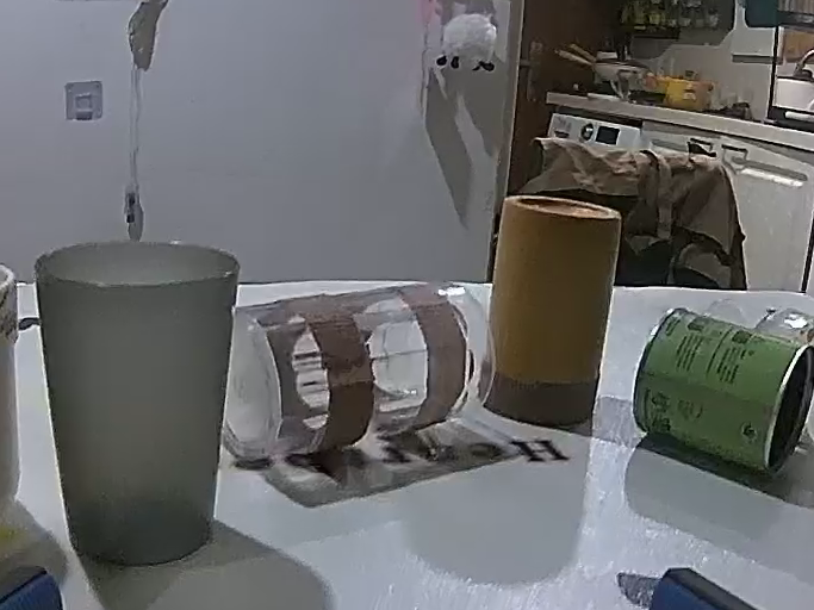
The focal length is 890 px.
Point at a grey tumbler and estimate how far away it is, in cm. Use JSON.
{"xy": [137, 397], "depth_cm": 30.7}
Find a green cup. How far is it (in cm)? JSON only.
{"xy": [721, 390], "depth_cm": 43.2}
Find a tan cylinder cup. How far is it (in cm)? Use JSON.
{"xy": [554, 310], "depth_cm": 48.3}
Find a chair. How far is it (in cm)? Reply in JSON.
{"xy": [644, 206], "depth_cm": 144.9}
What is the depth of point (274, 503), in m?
0.388
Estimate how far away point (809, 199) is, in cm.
203.8
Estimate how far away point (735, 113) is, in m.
2.796
